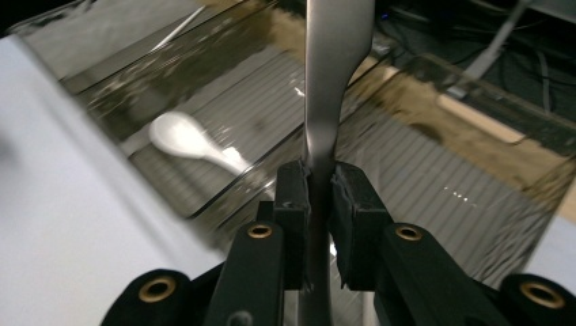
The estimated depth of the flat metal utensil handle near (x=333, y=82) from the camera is 4 inches.
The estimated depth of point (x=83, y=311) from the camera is 9 inches.
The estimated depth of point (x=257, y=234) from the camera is 3 inches.
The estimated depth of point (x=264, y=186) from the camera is 9 inches.
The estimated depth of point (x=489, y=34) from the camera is 57 inches.
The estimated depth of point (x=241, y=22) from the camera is 17 inches.
